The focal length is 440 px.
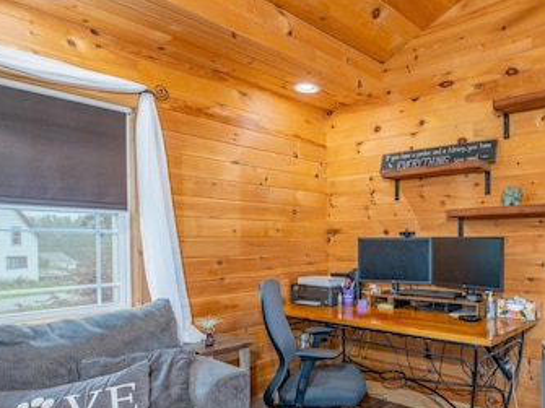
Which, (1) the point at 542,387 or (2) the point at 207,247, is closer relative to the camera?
(1) the point at 542,387

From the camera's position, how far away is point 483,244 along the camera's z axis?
262 centimetres

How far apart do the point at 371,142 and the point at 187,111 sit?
148cm

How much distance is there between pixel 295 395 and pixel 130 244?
1390mm

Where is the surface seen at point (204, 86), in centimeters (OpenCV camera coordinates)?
(-43, -80, 329)

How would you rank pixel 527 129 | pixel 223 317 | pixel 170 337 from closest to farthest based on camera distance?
pixel 170 337, pixel 527 129, pixel 223 317

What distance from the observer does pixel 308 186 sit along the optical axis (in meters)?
3.92

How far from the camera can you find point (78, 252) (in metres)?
2.84

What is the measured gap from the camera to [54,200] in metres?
2.65

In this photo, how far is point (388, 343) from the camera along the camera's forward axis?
11.1ft

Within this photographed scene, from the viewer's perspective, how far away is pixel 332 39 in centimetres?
323

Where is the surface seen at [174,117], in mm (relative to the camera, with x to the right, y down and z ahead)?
(-602, -551, 3132)

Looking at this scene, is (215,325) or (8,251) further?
(215,325)

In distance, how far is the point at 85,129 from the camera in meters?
2.80

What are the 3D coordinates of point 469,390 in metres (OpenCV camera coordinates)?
(1.40, 1.33, 2.84)

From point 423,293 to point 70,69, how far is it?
2.51 m

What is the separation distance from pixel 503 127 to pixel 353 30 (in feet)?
4.13

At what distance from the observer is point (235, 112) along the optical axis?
3.45 metres

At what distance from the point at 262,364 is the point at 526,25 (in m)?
3.06

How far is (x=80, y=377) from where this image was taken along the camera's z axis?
6.51 ft

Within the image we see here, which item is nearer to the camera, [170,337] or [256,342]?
[170,337]

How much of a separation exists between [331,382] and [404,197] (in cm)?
164

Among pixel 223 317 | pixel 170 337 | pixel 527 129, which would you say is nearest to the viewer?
pixel 170 337
